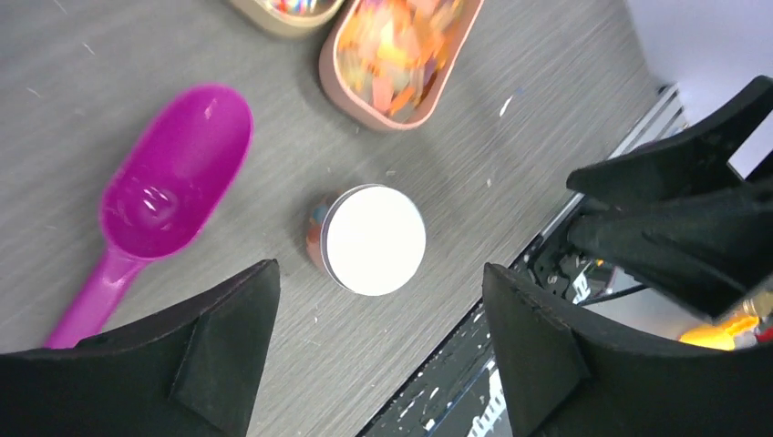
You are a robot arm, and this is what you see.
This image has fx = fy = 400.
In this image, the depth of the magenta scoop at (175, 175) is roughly 26.7 cm.
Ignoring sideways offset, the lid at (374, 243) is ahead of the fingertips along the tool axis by 9.1 cm.
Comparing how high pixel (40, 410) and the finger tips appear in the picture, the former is lower.
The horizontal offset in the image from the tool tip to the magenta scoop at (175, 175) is 14.1 cm to the left.
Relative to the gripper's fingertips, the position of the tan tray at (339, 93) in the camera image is higher.
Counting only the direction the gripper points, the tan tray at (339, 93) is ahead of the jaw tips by 19.4 cm.
